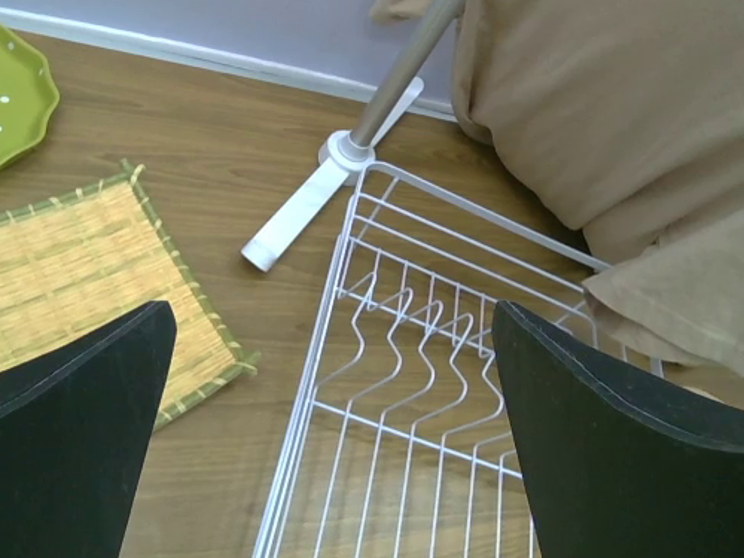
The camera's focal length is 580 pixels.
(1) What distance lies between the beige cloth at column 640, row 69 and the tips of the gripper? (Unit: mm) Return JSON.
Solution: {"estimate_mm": 434}
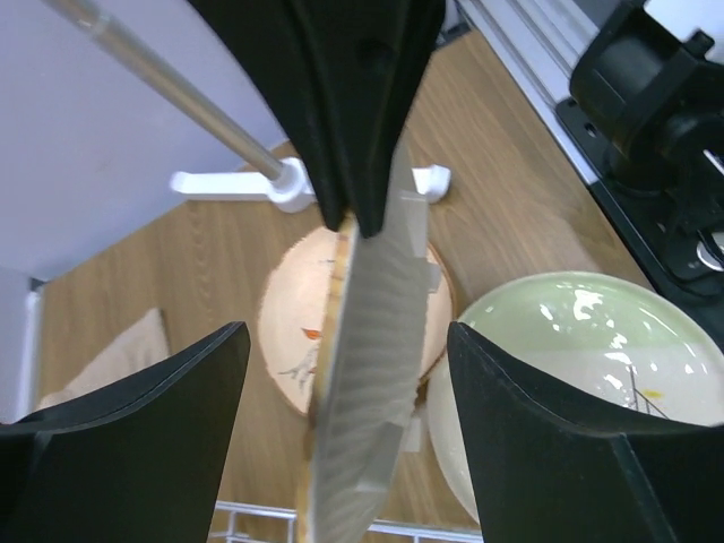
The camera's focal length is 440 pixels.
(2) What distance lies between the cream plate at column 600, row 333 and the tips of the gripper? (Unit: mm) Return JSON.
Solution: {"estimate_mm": 263}
